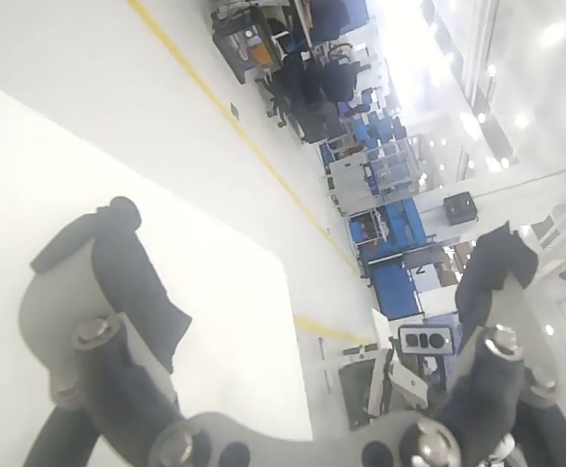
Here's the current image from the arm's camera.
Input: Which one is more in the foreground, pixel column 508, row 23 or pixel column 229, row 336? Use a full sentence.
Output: In the depth comparison of pixel column 508, row 23 and pixel column 229, row 336, the closer one is pixel column 229, row 336.
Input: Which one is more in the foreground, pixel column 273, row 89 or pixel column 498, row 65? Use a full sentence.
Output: In the depth comparison of pixel column 273, row 89 and pixel column 498, row 65, the closer one is pixel column 273, row 89.
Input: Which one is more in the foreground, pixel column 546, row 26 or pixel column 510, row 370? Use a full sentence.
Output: In the depth comparison of pixel column 546, row 26 and pixel column 510, row 370, the closer one is pixel column 510, row 370.
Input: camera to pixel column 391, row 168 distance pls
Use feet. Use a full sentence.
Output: In this image, the depth of pixel column 391, row 168 is roughly 20.5 feet.
